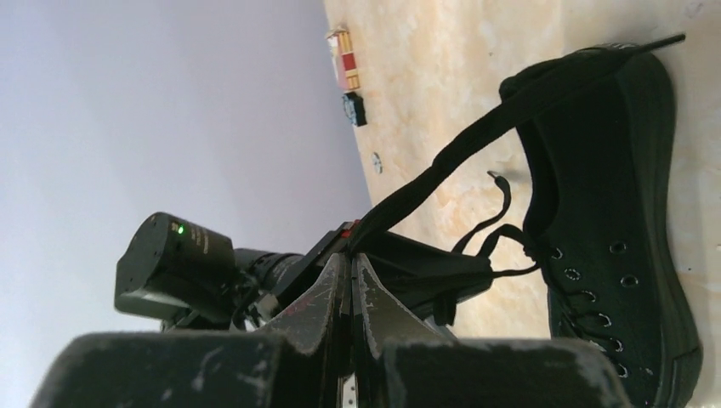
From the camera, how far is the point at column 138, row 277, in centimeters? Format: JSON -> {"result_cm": 23.1}
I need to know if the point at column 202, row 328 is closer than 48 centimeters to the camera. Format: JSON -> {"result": true}
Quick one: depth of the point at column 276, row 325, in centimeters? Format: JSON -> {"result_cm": 7.6}
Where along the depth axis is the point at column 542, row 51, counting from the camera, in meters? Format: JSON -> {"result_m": 0.248}
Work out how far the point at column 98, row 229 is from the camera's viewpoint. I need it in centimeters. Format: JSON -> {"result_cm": 70.1}
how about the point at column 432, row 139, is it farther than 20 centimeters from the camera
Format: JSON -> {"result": true}
